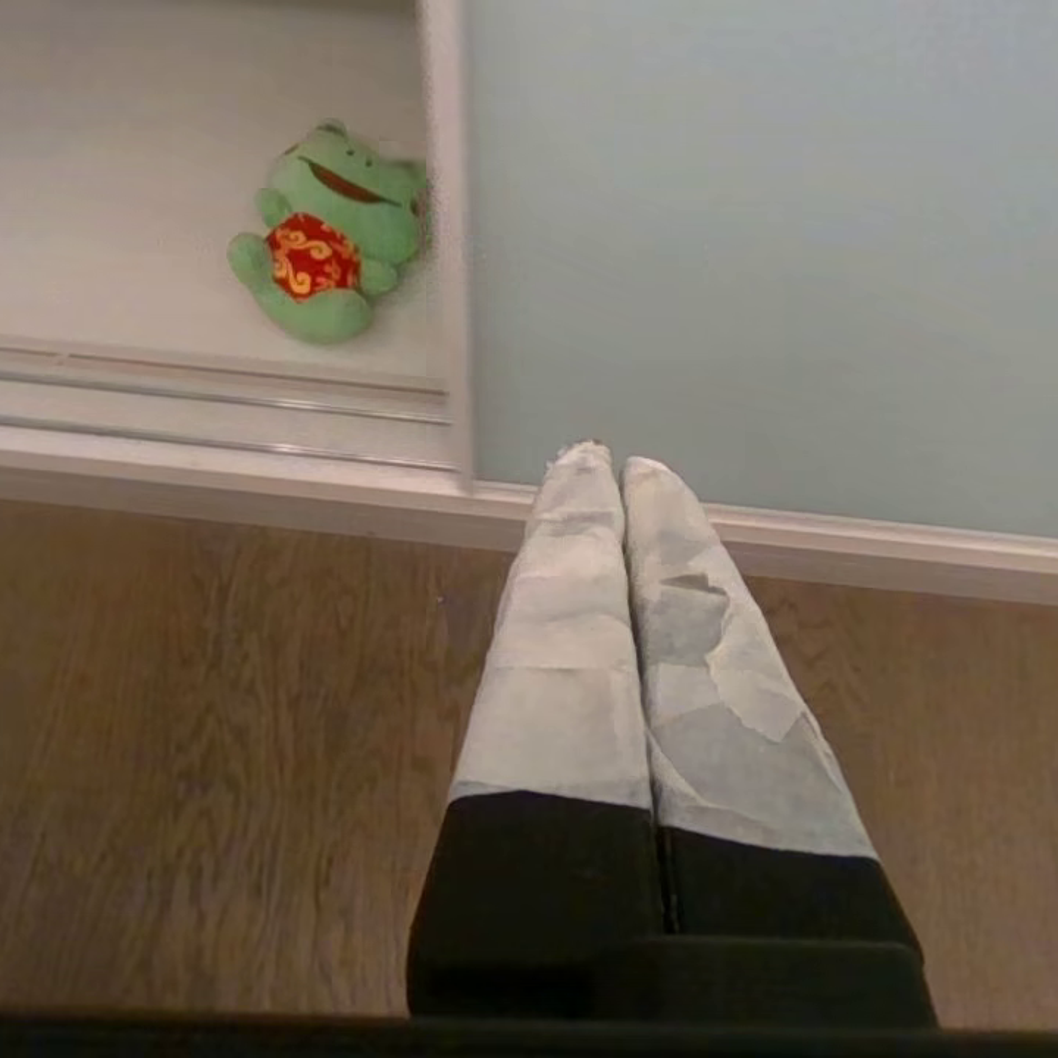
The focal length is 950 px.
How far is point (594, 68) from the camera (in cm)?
39.7
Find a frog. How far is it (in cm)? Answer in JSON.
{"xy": [334, 252], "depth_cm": 71.4}
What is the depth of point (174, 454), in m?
0.717
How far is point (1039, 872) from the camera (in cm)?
68.2
